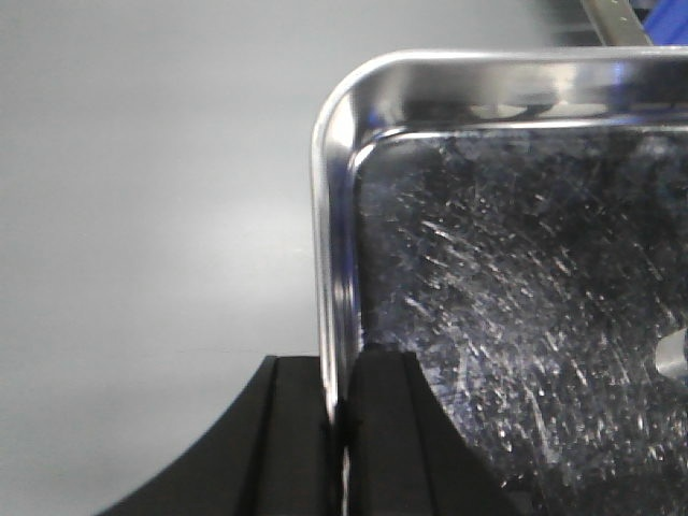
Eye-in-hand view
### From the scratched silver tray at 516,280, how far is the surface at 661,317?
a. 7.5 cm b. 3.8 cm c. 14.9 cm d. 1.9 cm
b

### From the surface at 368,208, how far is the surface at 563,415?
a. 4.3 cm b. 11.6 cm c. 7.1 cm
c

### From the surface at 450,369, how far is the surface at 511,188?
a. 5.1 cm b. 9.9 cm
a

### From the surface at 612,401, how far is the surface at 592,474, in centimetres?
1.8 cm

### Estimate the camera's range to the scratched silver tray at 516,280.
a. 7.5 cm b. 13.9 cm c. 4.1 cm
b

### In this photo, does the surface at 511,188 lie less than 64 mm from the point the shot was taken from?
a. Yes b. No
b

